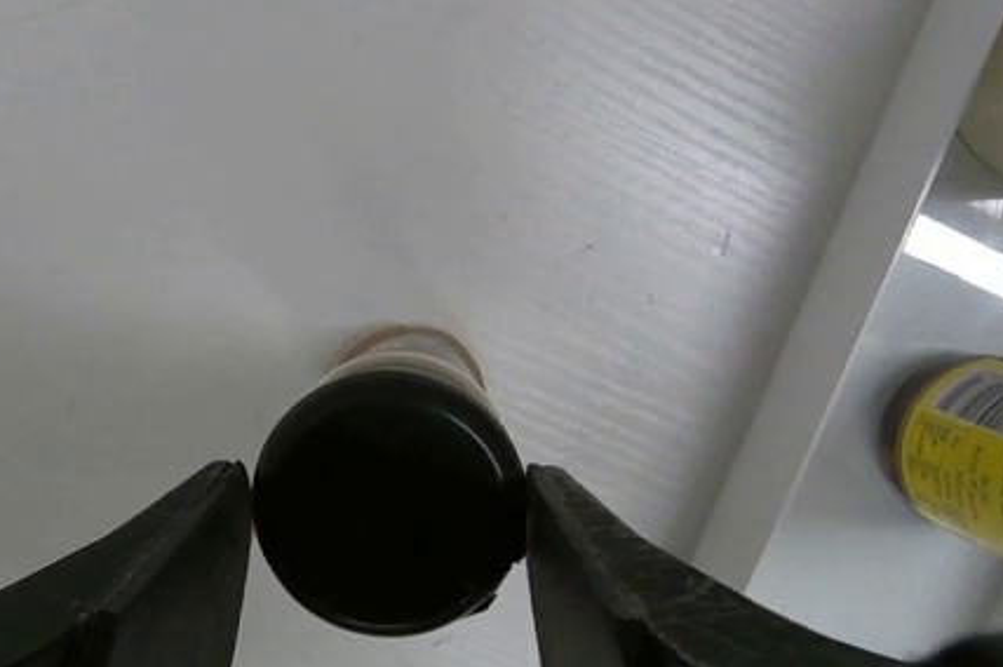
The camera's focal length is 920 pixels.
Tell me how wide the small dark bottle seen at column 391, row 508 is. (Unit: m) Roughly is fine. Digits only. 0.04
